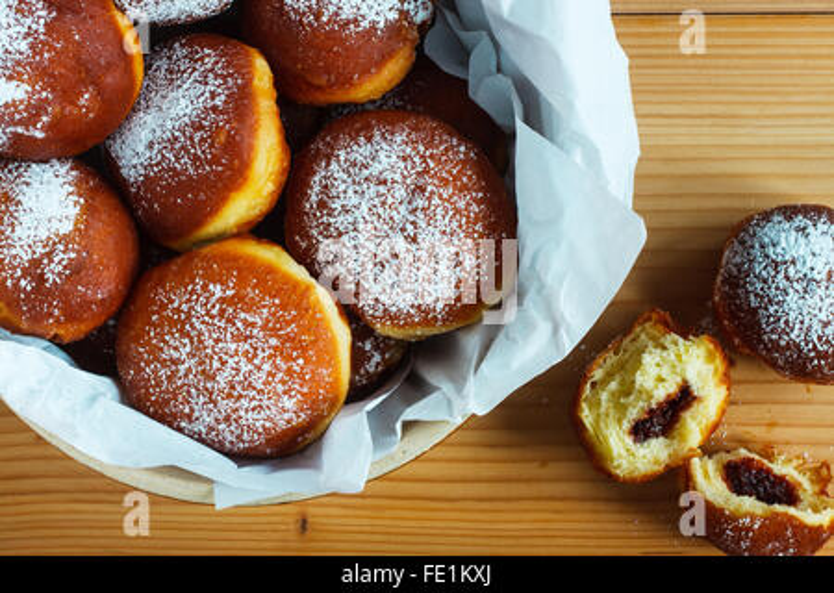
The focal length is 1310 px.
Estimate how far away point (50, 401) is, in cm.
45.0
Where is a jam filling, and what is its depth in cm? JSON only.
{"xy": [758, 482], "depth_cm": 51.0}
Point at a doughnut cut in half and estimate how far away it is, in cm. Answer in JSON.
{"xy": [651, 399], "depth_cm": 49.9}
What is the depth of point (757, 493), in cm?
50.9
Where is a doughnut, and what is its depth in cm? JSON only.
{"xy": [236, 349], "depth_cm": 44.8}
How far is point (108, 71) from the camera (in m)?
0.439
